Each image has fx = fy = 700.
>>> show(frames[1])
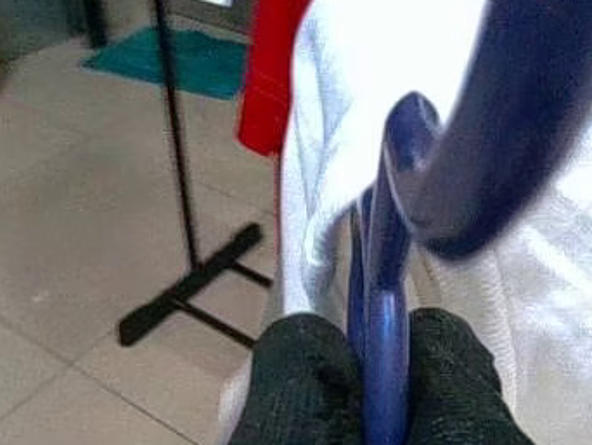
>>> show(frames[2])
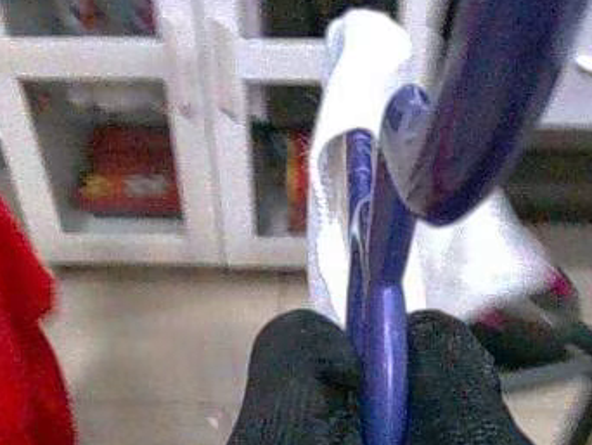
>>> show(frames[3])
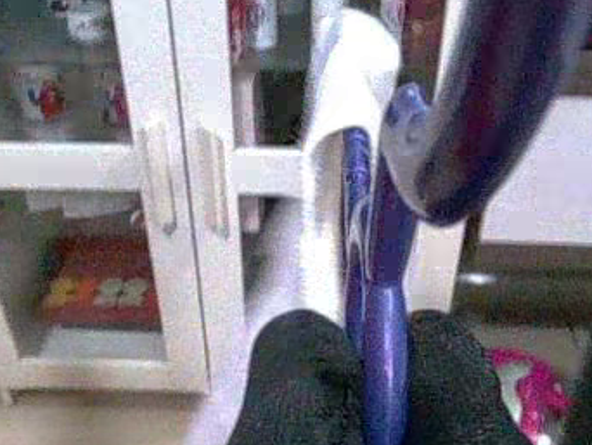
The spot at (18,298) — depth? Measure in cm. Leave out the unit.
99.3
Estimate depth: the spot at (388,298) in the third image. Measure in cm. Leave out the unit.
8.0
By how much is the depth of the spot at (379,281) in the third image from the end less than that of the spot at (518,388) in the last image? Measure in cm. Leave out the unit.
77.7
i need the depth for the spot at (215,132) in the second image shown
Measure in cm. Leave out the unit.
108.8
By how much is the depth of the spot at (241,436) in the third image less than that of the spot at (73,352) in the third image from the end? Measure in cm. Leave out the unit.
106.7
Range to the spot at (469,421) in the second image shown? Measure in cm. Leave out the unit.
6.7
